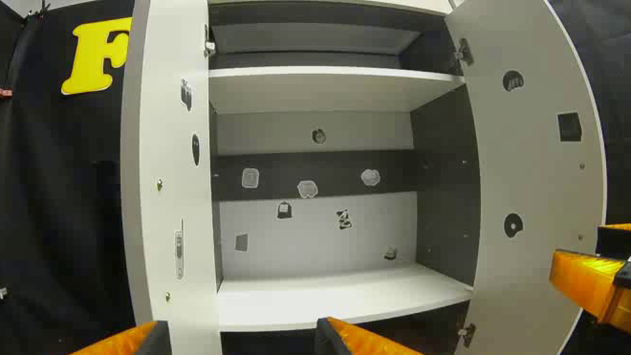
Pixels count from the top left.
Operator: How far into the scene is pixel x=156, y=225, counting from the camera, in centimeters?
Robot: 19.2 centimeters.
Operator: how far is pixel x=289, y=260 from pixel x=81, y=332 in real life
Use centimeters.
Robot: 72.2 centimeters.
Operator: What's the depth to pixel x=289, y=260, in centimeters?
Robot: 69.9 centimeters.
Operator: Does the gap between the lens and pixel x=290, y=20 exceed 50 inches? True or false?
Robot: False.
